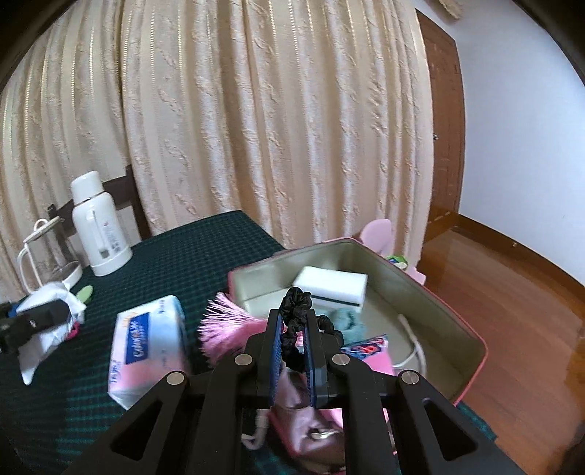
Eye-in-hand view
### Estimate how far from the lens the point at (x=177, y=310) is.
9.3 in from the camera.

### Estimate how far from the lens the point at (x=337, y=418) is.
5.0 in from the camera.

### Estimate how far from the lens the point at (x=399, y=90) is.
31.1 in from the camera.

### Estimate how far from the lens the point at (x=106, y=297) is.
12.8 in from the camera.

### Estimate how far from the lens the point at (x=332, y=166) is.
34.2 in from the camera.

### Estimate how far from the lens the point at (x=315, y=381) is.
2.6 in from the camera.

